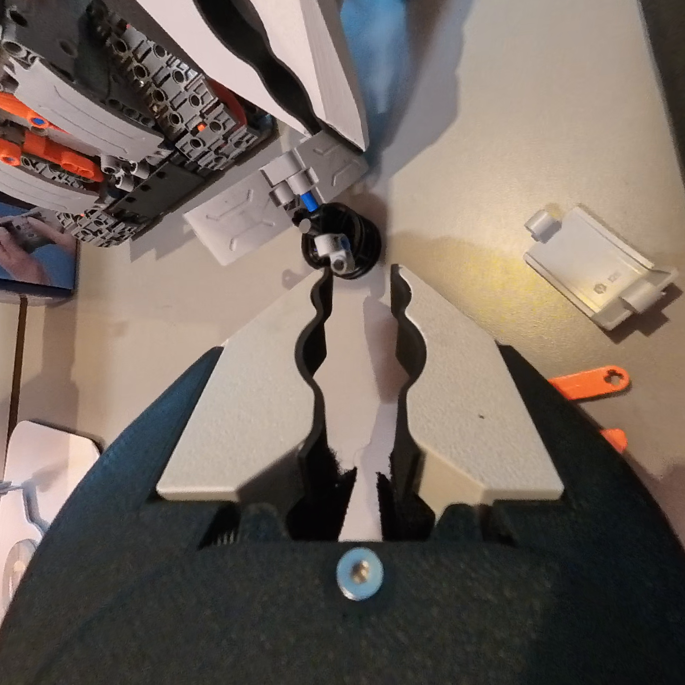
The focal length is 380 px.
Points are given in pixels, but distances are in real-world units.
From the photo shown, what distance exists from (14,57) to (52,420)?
0.927ft

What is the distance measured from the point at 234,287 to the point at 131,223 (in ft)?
0.313

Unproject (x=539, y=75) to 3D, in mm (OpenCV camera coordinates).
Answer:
(76, -103, 132)

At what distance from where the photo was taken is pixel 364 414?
170 mm

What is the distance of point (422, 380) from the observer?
8.4cm

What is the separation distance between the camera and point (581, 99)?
0.406ft

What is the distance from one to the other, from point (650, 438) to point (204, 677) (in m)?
0.128

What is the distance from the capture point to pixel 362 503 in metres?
0.168

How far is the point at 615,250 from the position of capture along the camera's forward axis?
116mm

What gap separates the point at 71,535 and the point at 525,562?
0.066 meters

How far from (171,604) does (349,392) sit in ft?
0.416

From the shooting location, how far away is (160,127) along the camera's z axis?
20.2cm

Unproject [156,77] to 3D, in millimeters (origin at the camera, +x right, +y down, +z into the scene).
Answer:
(-89, -129, 178)

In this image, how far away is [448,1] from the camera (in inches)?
6.04

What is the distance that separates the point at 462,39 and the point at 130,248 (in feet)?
0.852

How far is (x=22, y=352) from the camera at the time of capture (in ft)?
1.272

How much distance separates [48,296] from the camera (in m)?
0.323

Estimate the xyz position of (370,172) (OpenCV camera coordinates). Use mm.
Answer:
(14, -82, 173)
